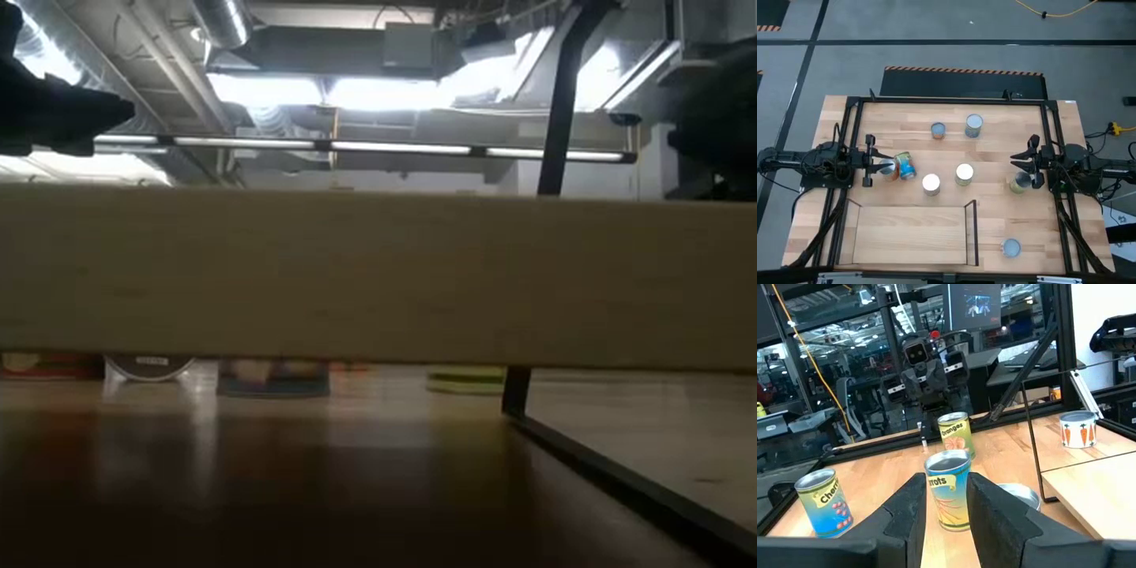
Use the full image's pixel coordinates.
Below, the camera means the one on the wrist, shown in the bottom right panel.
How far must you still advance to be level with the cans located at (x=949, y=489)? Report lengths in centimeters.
21.2 centimeters
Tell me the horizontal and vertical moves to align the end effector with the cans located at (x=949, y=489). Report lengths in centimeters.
2.8 centimeters right and 13.2 centimeters down
